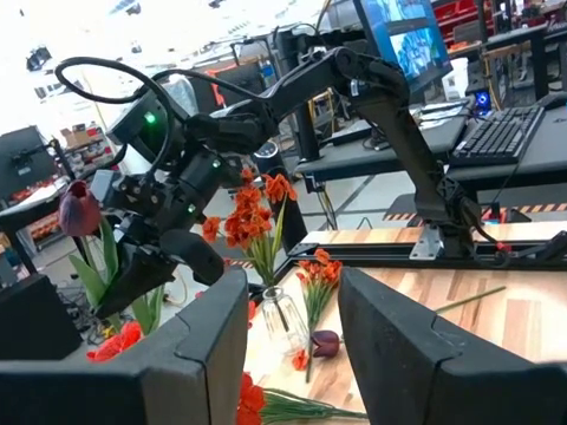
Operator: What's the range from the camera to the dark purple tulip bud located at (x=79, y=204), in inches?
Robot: 12.9 inches.
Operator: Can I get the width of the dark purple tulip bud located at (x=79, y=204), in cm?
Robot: 3.3 centimeters.
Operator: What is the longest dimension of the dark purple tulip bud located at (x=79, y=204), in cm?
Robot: 4.9 centimeters.
